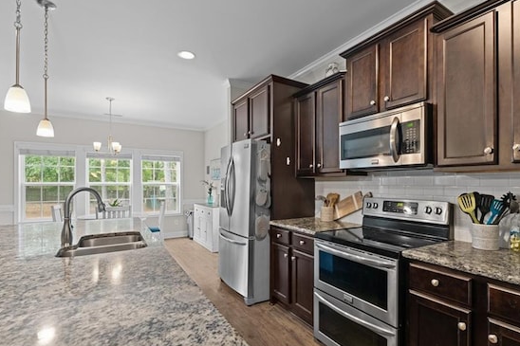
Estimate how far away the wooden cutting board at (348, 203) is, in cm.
281.2
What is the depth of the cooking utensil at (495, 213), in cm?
162.8
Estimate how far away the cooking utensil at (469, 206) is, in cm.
172.3
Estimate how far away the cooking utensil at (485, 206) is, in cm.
167.9
